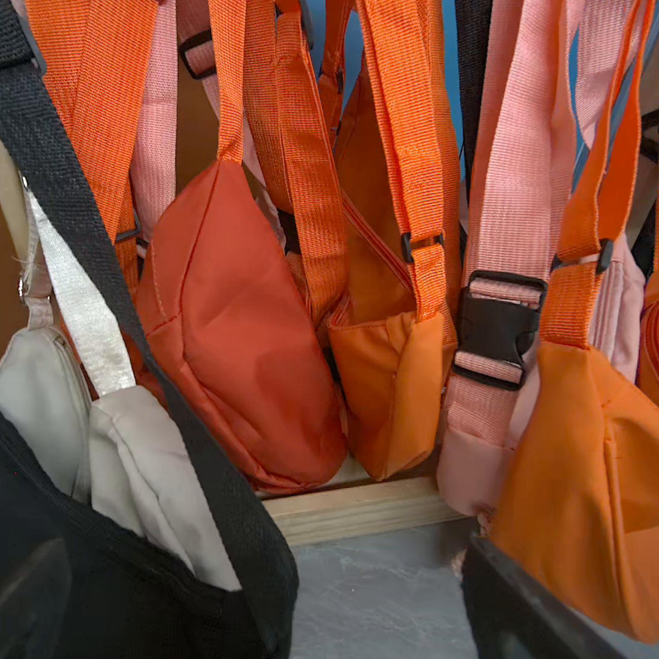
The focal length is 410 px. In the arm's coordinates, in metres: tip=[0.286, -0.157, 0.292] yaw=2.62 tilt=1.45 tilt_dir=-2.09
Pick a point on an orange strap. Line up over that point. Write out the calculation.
Orange strap: at (396, 34)
Spot straight below the gripper: below the image
Offset right in the image ≈ 0.053 m
Offset up in the image ≈ 0.164 m
Image right, in the arm's axes = (cos(yaw), sin(yaw)) = (cos(2.62), sin(2.62)) = (-0.867, 0.498)
Image up, in the arm's axes = (-sin(yaw), cos(yaw)) = (-0.498, -0.867)
Move = offset right × image right + offset up × image up = 0.053 × (-0.867, 0.498) + 0.164 × (-0.498, -0.867) = (-0.128, -0.116) m
Target = tip + move = (0.286, -0.157) + (-0.128, -0.116) = (0.158, -0.273) m
Distance to move = √((-0.128)² + (-0.116)²) = 0.173 m
Lined up already (within 0.02 m)? 0.173 ≥ 0.02, so no
